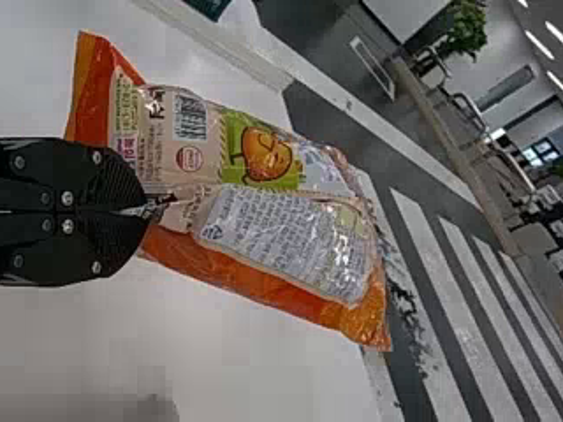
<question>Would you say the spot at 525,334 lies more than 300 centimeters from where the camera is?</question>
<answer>Yes</answer>
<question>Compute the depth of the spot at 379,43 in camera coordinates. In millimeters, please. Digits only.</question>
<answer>8163</answer>
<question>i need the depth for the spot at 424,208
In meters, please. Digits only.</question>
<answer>3.928</answer>
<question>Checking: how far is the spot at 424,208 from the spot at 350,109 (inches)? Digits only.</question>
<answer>49.4</answer>
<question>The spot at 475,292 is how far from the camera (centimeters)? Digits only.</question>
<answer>362.8</answer>
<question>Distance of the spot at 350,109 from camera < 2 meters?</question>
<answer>No</answer>
